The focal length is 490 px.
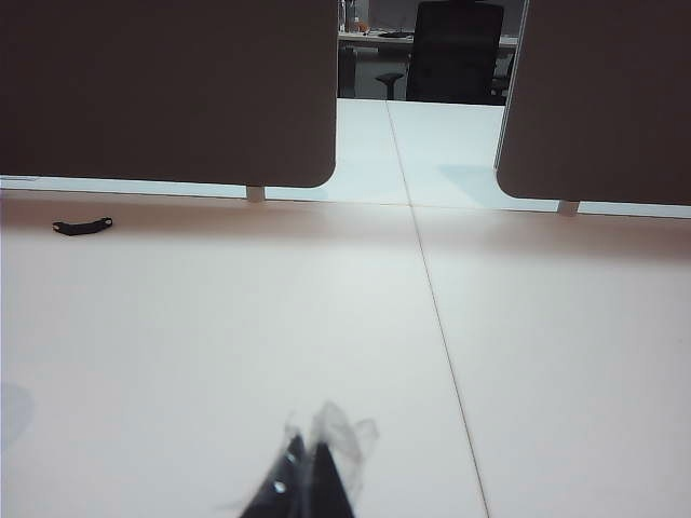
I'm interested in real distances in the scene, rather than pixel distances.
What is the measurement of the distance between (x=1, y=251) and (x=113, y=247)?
0.10m

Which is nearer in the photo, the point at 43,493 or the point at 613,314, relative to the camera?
the point at 43,493

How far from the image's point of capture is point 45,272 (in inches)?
17.49

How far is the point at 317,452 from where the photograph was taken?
28.2 centimetres

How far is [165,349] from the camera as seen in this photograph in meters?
0.36

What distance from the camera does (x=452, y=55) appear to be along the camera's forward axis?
2.58 metres

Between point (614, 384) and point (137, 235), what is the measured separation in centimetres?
45.7

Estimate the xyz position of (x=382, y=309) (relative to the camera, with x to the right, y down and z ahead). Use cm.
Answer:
(2.4, 4.1, 41.4)

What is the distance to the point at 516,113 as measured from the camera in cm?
55.8

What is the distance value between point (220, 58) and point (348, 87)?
315.4 centimetres

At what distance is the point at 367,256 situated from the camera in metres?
0.50

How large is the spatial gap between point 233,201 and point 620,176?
474 mm

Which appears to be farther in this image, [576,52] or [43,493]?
[576,52]

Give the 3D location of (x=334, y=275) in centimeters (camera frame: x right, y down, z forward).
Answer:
(-1.9, 1.4, 45.8)

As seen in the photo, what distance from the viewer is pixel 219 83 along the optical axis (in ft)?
1.73

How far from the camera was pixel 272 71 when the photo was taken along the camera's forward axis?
1.720ft

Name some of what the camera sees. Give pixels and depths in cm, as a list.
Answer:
- small black strap (83, 227): 51.8 cm

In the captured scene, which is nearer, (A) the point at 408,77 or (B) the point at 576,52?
(B) the point at 576,52
